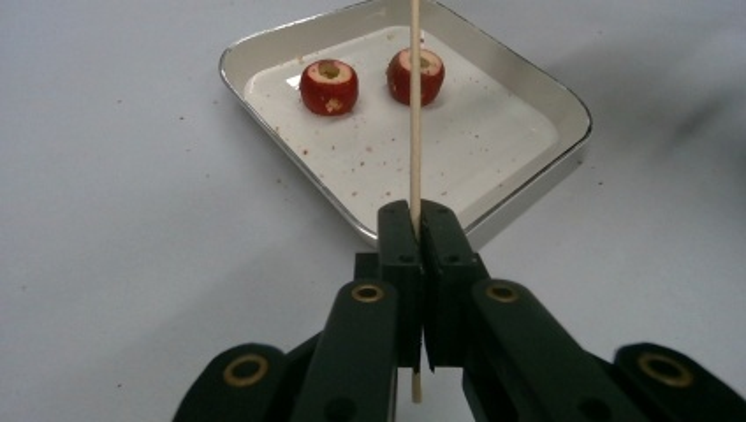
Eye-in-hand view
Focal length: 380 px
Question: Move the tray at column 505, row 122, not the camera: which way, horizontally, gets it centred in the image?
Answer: left

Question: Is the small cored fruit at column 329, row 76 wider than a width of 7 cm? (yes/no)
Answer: no

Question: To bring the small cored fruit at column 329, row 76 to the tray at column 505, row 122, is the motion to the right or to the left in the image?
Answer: right

